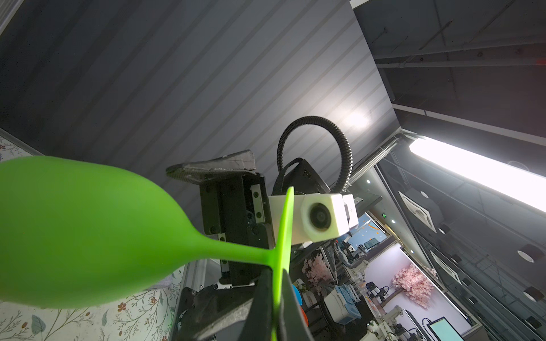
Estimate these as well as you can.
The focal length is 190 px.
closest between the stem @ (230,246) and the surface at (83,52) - the stem @ (230,246)
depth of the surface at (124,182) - 10.9 cm
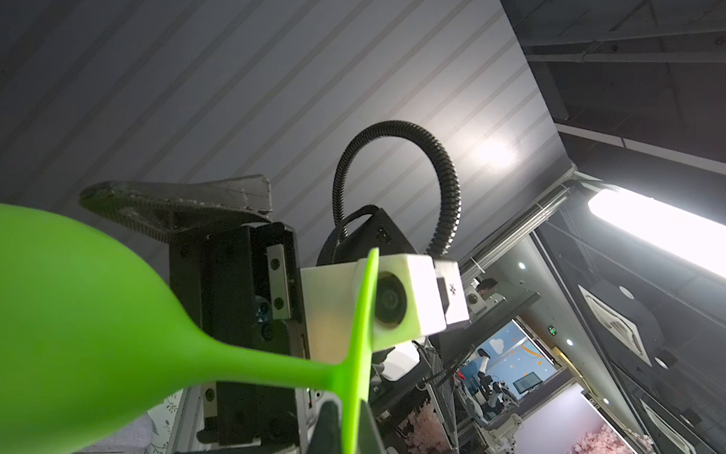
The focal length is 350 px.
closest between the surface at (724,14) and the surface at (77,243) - the surface at (77,243)
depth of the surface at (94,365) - 9.2 cm
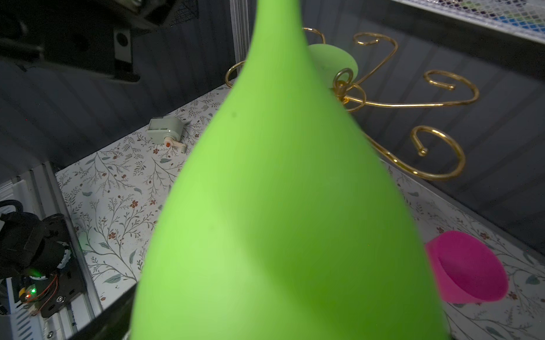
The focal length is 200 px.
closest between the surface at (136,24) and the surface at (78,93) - the surface at (136,24)
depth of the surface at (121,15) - 8.8 cm
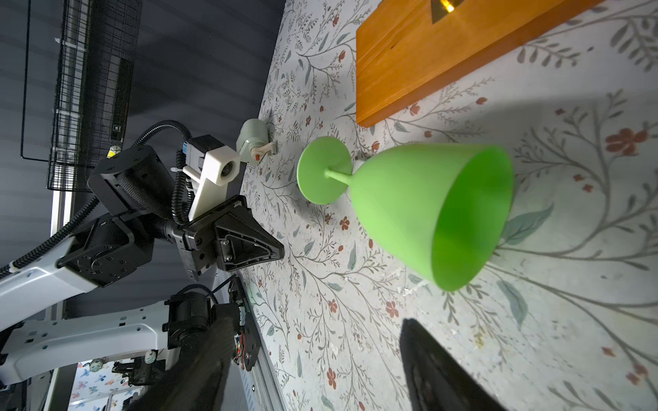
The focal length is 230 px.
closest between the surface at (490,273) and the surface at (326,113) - the surface at (490,273)
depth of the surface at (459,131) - 18.8 cm
